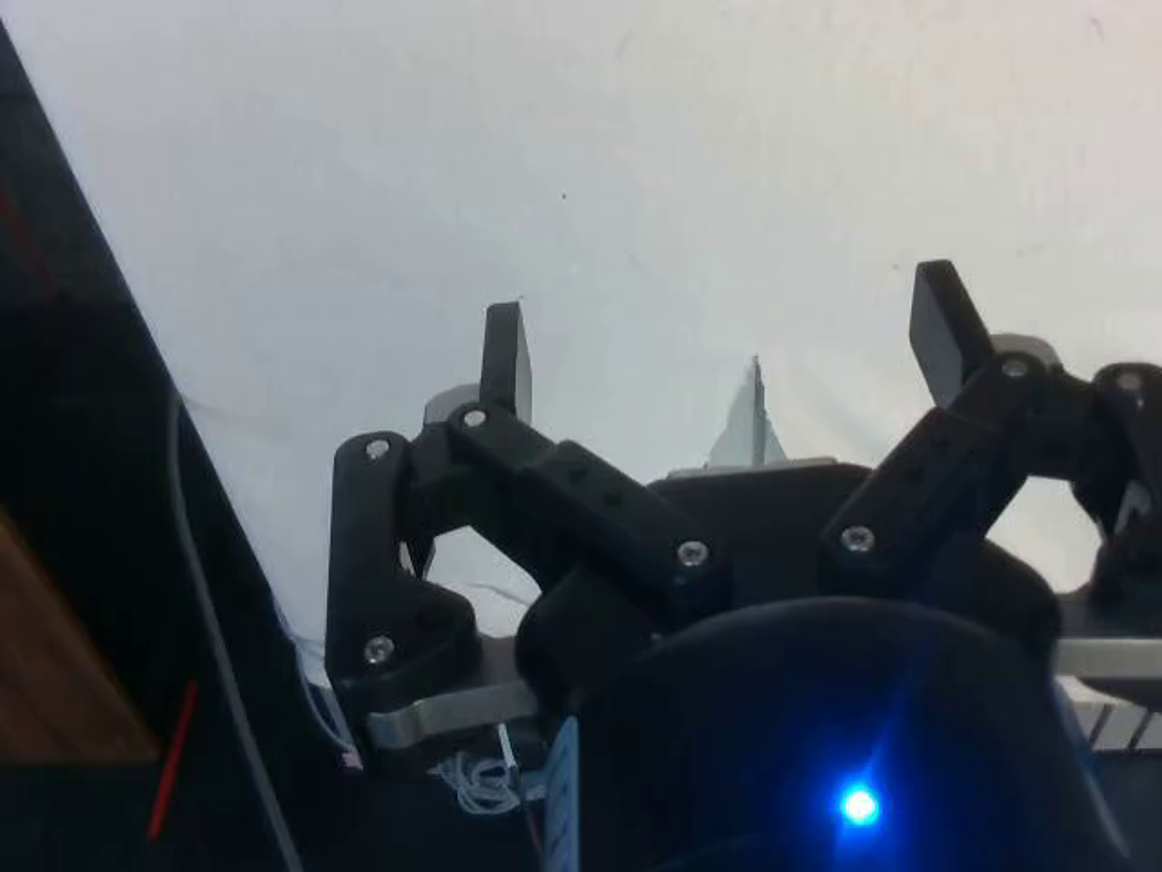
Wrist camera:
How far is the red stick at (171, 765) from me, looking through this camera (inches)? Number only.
45.3
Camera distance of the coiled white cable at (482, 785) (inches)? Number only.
41.3
